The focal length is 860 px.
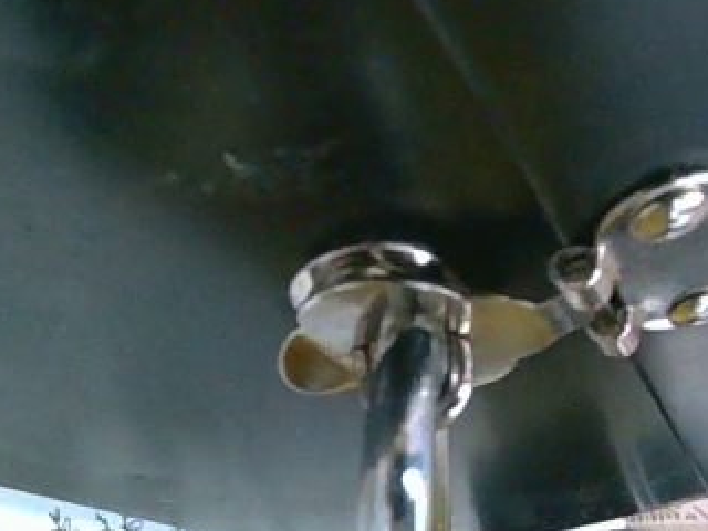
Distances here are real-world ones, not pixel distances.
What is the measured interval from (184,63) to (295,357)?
3.7 centimetres

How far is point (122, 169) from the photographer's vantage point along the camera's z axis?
0.071m

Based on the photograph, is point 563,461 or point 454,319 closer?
point 454,319

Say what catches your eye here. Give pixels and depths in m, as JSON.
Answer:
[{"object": "silver u-shaped shackle", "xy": [403, 450], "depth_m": 0.069}, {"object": "metal hasp", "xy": [372, 284], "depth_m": 0.076}]

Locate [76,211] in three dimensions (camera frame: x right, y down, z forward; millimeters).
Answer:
(-23, -4, 75)

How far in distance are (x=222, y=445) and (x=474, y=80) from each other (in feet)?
0.251

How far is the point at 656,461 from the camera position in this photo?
0.137 meters

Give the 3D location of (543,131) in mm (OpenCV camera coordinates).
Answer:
(15, -10, 66)

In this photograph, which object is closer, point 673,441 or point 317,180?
point 317,180

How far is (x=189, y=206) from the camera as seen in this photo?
7.5cm

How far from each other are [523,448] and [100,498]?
6.6 centimetres

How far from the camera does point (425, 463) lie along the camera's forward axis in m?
0.069

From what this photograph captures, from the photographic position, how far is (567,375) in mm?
105

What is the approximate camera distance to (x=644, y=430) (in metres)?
0.125

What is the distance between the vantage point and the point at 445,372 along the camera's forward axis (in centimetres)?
7.5

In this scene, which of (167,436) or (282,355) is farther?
(167,436)

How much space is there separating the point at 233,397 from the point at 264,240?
35 mm

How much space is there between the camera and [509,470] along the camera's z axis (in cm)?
13.8
